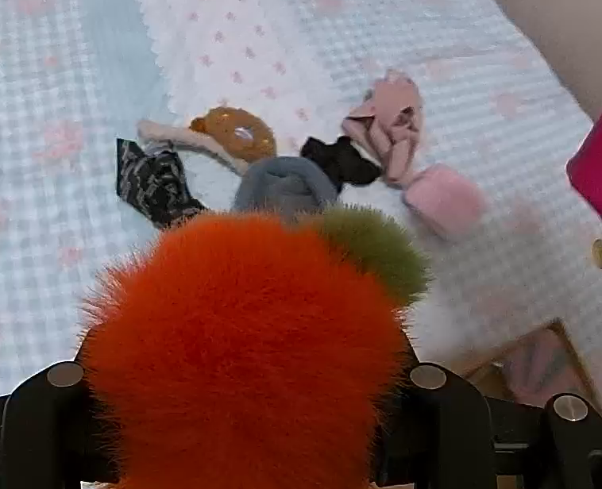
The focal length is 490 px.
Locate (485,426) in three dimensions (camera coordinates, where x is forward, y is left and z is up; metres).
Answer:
(0.073, -0.031, -0.031)

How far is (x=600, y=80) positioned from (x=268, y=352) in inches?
35.31

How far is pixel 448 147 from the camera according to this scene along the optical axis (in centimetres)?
50.0

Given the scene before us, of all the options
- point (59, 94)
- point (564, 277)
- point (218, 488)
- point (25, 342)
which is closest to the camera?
point (218, 488)

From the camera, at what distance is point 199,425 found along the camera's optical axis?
0.074m

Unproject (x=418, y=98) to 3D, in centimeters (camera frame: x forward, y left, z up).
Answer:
(47.1, -12.1, 14.3)

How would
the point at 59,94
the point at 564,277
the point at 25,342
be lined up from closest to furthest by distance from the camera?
1. the point at 25,342
2. the point at 59,94
3. the point at 564,277

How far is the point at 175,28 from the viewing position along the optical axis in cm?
46.1

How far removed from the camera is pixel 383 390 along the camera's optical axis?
0.083m

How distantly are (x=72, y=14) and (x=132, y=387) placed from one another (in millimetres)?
490

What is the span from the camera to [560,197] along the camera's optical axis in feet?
1.706

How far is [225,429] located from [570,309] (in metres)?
0.498

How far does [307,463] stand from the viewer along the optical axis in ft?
0.247

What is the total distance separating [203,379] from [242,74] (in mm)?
435

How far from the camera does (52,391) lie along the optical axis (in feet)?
0.244

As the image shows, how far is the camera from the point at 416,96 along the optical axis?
0.470 meters

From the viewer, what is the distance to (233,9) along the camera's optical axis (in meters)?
0.490

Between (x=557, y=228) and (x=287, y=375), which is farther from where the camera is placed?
(x=557, y=228)

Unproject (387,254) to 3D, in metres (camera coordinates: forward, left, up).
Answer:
(0.109, -0.019, -0.002)

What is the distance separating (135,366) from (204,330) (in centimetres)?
1.4

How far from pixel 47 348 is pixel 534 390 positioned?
0.377m

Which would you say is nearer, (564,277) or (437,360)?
(437,360)

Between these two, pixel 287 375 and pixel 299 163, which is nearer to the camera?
pixel 287 375
